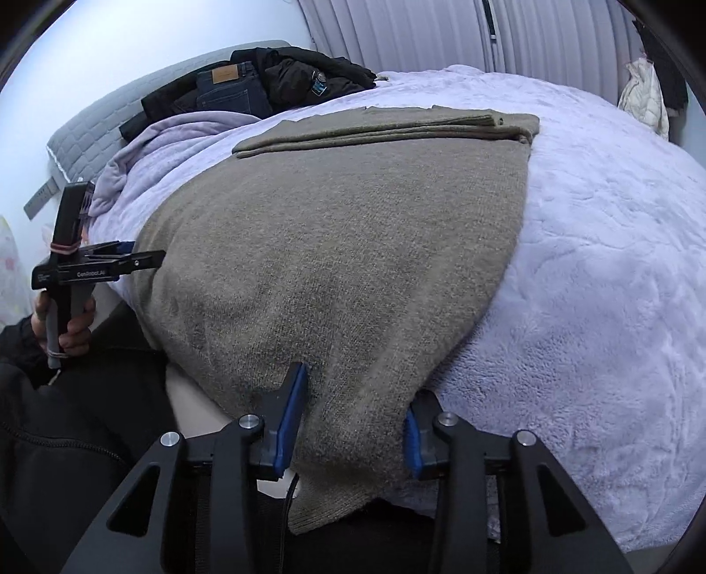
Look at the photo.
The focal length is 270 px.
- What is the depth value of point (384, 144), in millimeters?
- 213 millimeters
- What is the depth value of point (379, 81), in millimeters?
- 911 millimeters
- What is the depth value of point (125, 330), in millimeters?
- 287 millimeters
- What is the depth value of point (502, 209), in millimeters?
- 111 millimeters
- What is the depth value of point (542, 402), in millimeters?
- 76 millimeters
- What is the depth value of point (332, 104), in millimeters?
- 637 millimeters
